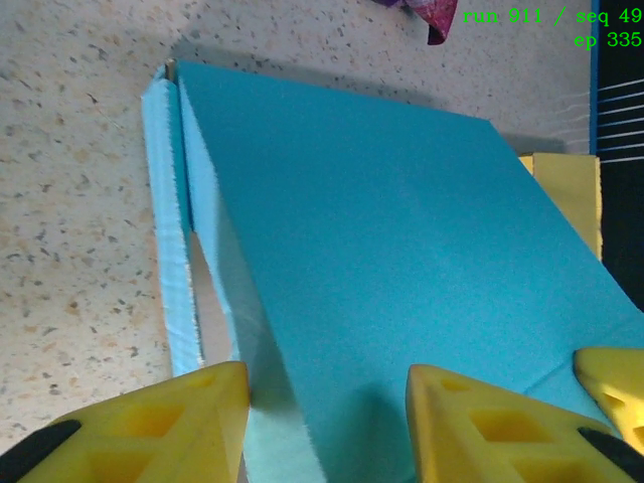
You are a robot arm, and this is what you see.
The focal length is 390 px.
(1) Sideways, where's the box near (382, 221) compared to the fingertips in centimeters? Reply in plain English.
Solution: Relative to the jaws, the side-to-side position of the box near (382, 221) is 1.9 cm right.
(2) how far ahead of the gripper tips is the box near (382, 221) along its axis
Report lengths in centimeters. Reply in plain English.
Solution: Moving straight along its axis, the tool tip reaches the level of the box near (382, 221) after 5.7 cm.
